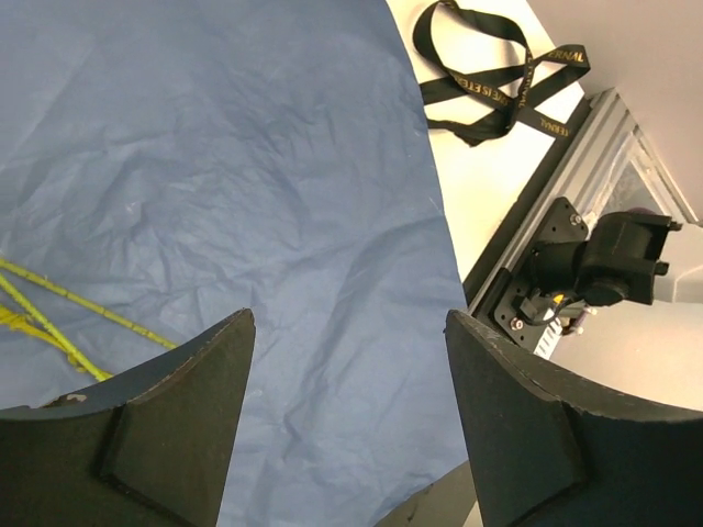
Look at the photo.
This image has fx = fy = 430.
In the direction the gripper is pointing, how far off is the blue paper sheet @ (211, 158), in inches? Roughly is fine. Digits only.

9

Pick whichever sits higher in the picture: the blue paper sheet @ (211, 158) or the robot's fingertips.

the blue paper sheet @ (211, 158)

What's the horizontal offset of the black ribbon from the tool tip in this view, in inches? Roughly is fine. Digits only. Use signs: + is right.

+6

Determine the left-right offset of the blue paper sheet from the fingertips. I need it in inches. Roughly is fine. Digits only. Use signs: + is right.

-5

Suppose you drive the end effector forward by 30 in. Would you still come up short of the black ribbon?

no

